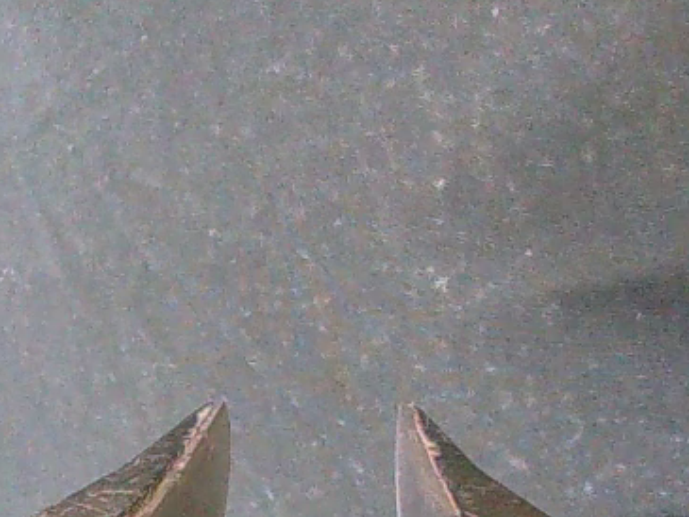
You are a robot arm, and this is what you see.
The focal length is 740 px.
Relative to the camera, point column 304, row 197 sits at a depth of 20 centimetres.
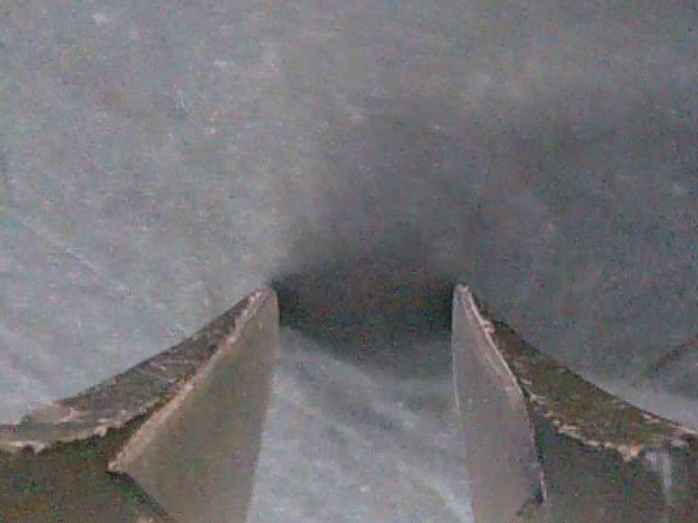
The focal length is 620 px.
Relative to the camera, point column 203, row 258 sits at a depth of 16 centimetres.
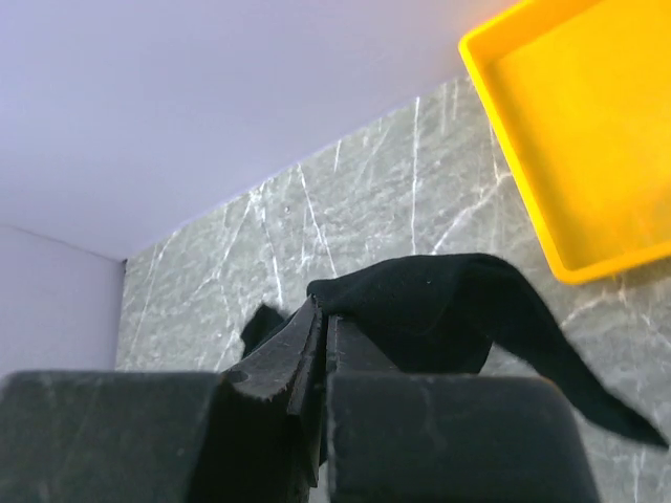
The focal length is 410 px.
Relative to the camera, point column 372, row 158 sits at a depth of 66 centimetres.
